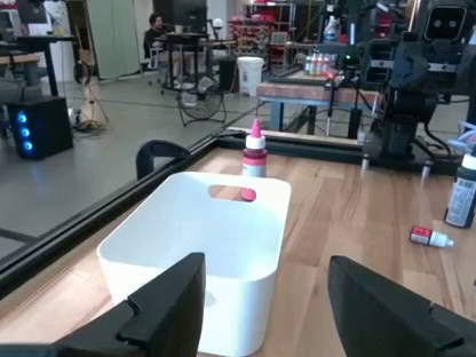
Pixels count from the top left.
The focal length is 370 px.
the red-labelled bottle located at x=254, y=152 approach depth from the gripper tips: 17 inches
